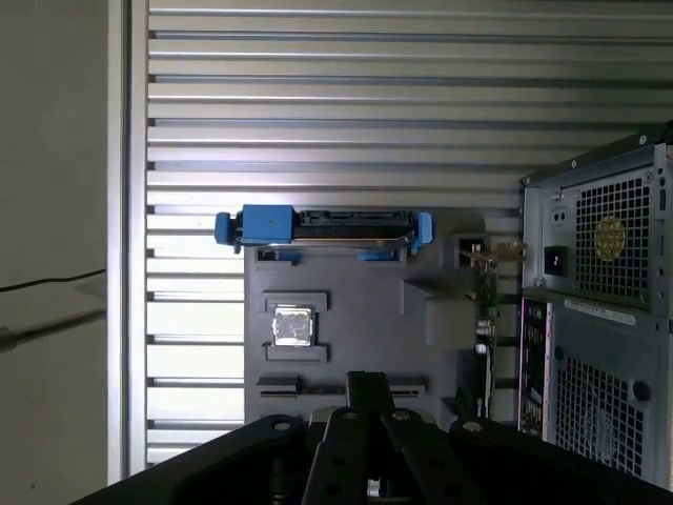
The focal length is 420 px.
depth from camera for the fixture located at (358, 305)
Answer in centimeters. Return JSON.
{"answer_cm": 37.2}

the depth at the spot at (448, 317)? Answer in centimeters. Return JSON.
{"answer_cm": 23.7}

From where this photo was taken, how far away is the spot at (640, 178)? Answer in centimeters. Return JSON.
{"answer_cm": 24.7}

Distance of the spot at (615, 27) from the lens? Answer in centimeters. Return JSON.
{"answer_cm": 37.5}

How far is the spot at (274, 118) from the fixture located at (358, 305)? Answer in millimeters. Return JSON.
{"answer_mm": 185}

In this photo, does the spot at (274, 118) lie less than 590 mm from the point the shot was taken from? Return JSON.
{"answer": true}

